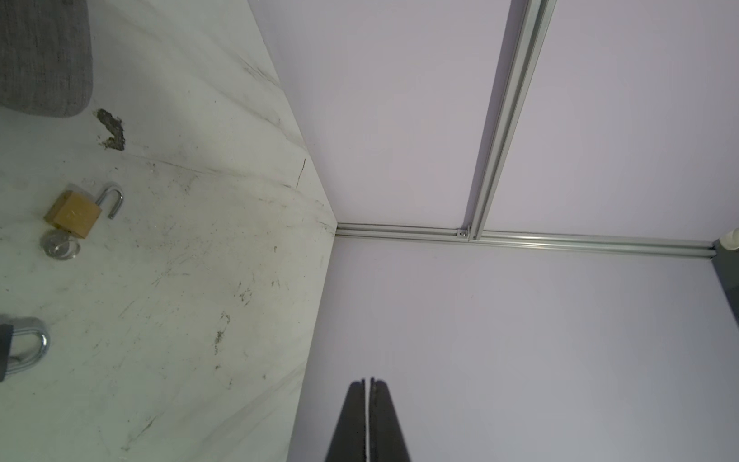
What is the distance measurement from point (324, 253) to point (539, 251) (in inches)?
22.64

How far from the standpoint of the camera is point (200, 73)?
1.121 ft

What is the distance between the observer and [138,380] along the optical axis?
0.944ft

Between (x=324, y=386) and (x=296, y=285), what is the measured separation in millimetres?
279

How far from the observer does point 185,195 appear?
330 mm

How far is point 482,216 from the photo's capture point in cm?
74.7

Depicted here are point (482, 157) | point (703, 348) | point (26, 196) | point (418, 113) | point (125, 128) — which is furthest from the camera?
point (703, 348)

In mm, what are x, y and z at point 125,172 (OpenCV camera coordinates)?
(-211, -47, 264)

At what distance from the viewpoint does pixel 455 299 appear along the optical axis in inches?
31.31

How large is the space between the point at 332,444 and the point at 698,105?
684mm

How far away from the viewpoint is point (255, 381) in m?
0.490

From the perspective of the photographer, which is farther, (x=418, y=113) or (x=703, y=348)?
(x=703, y=348)

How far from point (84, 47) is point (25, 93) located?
0.156 feet

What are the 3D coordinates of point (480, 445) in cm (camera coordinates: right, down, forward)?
(23.5, 42.5, 65.1)

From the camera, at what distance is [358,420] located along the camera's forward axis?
0.251ft

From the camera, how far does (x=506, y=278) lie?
31.53 inches

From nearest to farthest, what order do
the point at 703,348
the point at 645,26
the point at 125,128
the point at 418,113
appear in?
1. the point at 125,128
2. the point at 645,26
3. the point at 418,113
4. the point at 703,348

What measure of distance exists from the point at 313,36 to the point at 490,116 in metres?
0.325

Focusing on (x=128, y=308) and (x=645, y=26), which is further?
(x=645, y=26)

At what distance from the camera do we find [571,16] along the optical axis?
0.389 meters

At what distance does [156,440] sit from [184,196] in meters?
0.234

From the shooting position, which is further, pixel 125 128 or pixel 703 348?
pixel 703 348

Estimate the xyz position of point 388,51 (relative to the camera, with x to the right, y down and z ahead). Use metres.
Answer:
(0.030, -0.262, 0.473)
